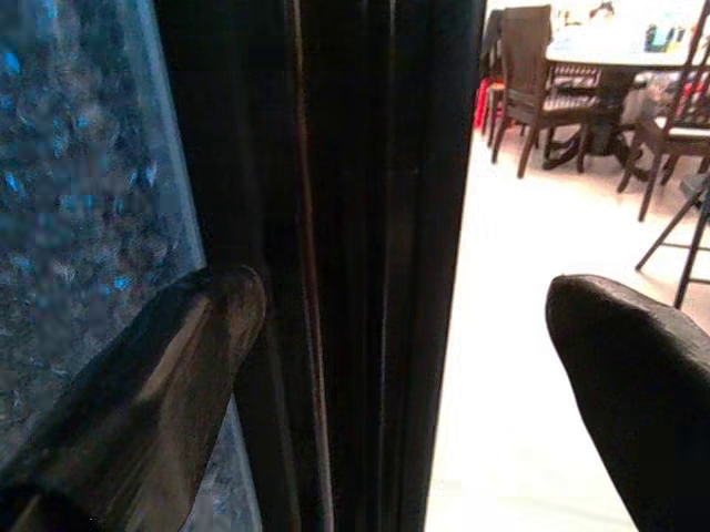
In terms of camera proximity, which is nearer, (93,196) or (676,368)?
(676,368)

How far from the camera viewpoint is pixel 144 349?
2.46 inches

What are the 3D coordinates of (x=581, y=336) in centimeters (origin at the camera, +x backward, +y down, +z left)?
(-8.8, 1.5, -4.5)

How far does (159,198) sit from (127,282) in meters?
0.024

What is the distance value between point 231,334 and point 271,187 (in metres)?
0.049

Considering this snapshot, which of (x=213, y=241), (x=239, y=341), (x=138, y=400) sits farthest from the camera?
(x=213, y=241)

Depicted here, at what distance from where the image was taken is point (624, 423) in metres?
0.072

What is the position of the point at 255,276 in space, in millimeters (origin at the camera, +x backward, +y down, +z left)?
(-95, 3, 21)

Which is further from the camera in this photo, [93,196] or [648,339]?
[93,196]

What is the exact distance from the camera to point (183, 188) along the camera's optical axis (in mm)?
110

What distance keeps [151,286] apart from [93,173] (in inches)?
1.26

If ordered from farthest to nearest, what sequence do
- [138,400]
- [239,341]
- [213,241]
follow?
[213,241]
[239,341]
[138,400]

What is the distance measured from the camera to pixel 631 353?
0.074m

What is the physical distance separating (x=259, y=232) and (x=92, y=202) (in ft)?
0.131

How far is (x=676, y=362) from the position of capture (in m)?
0.064

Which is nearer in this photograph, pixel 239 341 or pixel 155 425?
pixel 155 425

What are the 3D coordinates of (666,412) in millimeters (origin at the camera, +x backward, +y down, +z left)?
(-64, 22, -44)

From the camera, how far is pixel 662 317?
74mm

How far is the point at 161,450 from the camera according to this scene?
5.8 cm

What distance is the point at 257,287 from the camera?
9.3 centimetres

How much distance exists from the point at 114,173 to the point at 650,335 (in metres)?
0.110

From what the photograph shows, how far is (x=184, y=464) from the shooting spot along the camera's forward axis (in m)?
0.062
